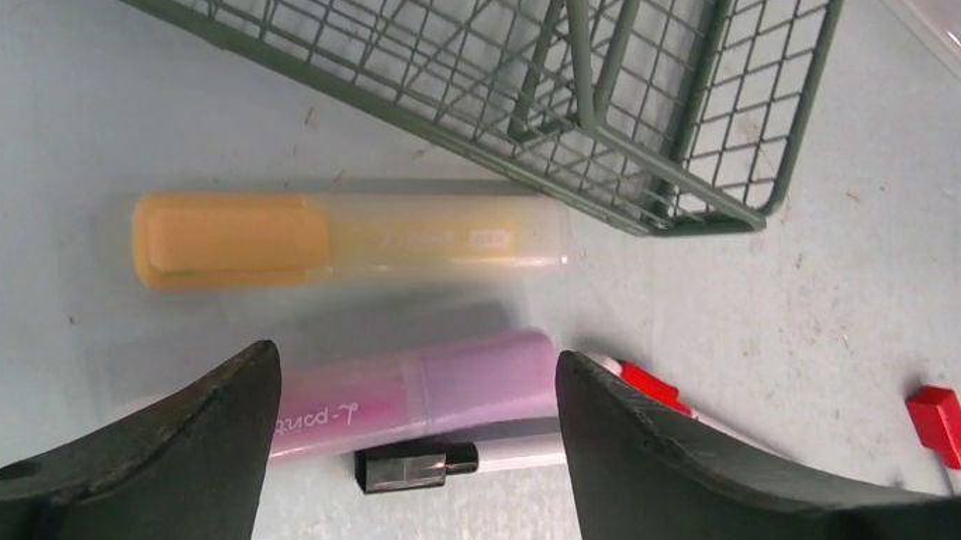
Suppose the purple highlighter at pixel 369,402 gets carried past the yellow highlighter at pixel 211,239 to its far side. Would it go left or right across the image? Left
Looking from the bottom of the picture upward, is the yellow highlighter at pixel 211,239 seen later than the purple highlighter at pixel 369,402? Yes
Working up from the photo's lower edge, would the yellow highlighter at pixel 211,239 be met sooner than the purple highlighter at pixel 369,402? No
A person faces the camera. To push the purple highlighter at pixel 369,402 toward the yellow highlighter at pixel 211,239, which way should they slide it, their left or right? Right
